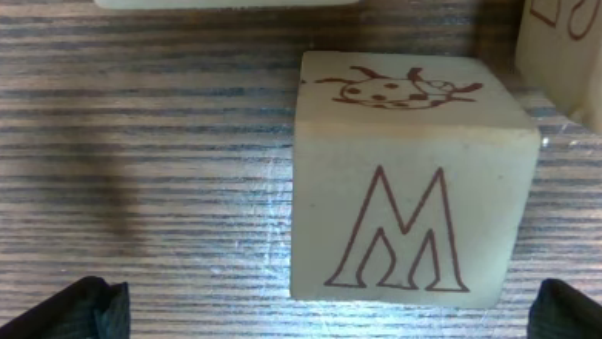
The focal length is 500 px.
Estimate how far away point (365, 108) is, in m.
0.066
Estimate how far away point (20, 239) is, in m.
0.109
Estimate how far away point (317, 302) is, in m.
0.114
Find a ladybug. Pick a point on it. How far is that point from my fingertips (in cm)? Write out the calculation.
Where the fingertips would meet: at (306, 308), depth ≈ 9.5 cm
Ladybug: at (393, 91), depth ≈ 7.2 cm
Ahead = object depth - fingertip depth = 7.2 - 9.5 = -2.3 cm
Right of the fingertips ≈ 1.3 cm
Down from the fingertips ≈ -3.9 cm
Distance = √(ahead² + right² + down²) = √((-2.3)² + 1.3² + (-3.9)²) = 4.7 cm
